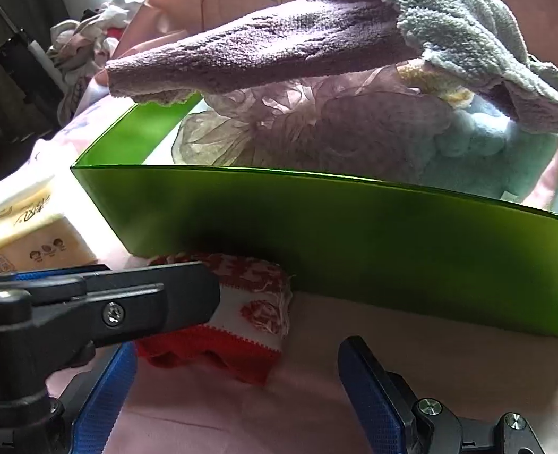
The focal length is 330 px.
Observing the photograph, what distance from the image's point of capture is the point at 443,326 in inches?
5.13

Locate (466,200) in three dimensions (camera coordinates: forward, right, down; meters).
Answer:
(0.086, 0.056, -0.009)

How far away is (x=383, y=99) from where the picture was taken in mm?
114

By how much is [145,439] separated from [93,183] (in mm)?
123

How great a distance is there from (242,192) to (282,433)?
93 millimetres

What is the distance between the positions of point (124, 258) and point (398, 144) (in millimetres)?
168

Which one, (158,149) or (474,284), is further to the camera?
(158,149)

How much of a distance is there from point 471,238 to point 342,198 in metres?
0.046

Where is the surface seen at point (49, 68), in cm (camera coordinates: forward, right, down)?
(89.9, -82.9, -62.5)

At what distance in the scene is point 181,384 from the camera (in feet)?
0.421

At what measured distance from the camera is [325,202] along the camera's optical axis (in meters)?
0.106

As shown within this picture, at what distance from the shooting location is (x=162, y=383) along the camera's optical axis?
0.423 ft

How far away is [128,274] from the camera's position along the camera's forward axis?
0.076 meters

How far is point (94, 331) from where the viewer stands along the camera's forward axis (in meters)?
0.061

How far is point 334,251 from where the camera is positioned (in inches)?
4.87

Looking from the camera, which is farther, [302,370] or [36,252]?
[36,252]

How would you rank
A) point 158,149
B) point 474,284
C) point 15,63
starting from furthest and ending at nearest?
point 15,63
point 158,149
point 474,284

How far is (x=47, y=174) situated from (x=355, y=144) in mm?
176

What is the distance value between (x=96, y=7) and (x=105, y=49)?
1.829ft

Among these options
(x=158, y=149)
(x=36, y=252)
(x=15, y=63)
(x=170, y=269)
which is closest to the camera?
(x=170, y=269)

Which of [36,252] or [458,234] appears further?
[36,252]

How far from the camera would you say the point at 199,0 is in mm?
434

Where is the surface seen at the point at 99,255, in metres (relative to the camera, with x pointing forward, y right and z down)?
(0.193, -0.119, 0.017)
